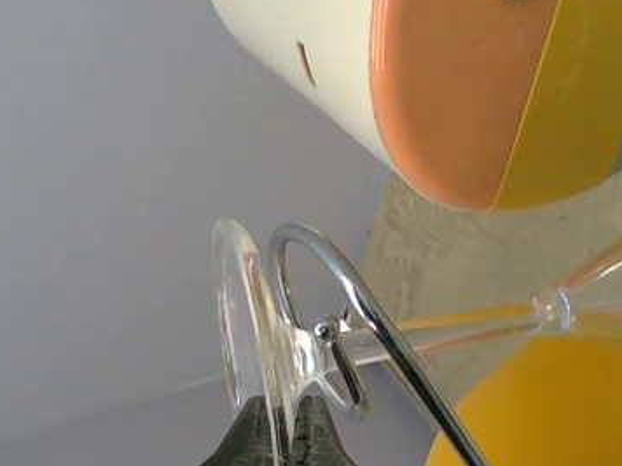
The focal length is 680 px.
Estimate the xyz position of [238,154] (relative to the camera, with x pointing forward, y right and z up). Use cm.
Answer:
(58.2, -6.1, 6.5)

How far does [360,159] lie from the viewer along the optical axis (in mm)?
660

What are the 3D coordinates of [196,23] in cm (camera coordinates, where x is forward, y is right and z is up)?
(49.3, -8.0, 14.6)

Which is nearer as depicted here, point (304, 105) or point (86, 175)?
point (86, 175)

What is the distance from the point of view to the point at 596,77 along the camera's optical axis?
0.30 metres

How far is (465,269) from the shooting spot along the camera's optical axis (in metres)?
0.60

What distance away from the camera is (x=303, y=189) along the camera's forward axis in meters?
0.65

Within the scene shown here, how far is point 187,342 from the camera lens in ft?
2.28

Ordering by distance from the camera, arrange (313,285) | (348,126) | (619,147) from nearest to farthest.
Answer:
(348,126) → (619,147) → (313,285)

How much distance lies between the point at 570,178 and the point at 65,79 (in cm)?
33.2

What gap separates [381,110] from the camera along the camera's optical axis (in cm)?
25.8

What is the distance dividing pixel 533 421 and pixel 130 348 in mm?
500

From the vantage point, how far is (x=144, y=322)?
0.65m

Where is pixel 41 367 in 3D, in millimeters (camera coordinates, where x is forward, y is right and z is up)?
(614, -246, -123)

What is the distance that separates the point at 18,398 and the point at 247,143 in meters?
0.32

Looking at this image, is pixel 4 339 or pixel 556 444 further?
pixel 4 339

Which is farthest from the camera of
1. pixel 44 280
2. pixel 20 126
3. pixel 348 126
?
pixel 44 280

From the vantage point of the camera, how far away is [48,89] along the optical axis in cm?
46.8

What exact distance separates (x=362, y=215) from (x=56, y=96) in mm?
336

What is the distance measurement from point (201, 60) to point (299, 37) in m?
0.23

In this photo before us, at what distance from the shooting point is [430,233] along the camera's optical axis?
0.63 metres

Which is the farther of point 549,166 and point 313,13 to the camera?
point 549,166

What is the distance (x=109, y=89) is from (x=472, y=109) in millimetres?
303
